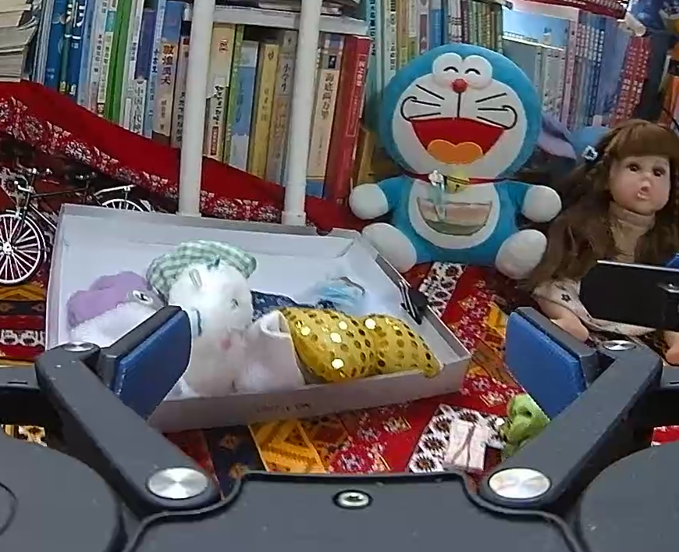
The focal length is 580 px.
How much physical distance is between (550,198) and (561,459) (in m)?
0.558

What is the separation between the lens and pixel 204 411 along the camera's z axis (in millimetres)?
354

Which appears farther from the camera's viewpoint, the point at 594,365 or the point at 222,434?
the point at 222,434

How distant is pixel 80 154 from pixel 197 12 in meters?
0.172

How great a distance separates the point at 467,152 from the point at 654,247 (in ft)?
0.723

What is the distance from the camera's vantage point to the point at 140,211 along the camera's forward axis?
0.501 metres

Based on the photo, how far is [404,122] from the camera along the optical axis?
580mm

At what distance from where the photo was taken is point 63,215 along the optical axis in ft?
1.520

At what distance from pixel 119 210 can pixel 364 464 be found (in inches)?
11.88

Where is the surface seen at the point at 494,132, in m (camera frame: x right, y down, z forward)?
(0.156, -0.142, 0.559)

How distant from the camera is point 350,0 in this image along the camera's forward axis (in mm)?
579

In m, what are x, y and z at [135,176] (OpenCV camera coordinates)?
(-0.193, -0.089, 0.521)

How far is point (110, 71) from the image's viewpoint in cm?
50.7

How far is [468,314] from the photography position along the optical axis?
56.0 cm

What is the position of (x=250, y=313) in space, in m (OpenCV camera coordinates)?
(-0.057, 0.024, 0.369)

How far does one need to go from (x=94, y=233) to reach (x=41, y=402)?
0.425m

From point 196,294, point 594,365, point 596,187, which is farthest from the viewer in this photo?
point 596,187

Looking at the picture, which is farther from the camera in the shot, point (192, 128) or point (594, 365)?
point (192, 128)

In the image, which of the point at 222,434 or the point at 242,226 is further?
the point at 242,226

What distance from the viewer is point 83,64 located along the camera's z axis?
47.5 centimetres

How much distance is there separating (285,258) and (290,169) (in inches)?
3.62

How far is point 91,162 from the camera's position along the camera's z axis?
0.503 metres

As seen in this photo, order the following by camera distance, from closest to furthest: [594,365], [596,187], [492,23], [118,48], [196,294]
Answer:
1. [594,365]
2. [196,294]
3. [118,48]
4. [596,187]
5. [492,23]
